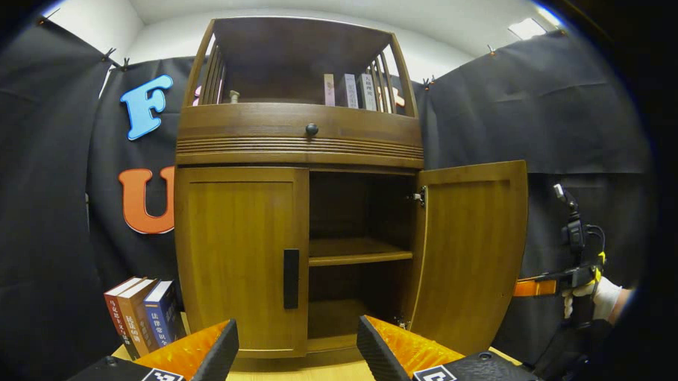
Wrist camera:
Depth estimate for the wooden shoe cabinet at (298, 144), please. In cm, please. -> It's 45.3 centimetres away.
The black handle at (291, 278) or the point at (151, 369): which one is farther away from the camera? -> The black handle at (291, 278), it's more distant.
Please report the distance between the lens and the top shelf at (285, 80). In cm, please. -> About 80.0 centimetres from the camera.
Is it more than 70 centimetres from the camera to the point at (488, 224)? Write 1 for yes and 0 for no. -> 0
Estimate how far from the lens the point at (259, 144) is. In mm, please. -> Looks like 431 millimetres.
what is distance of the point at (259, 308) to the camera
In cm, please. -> 41.5 centimetres or so.
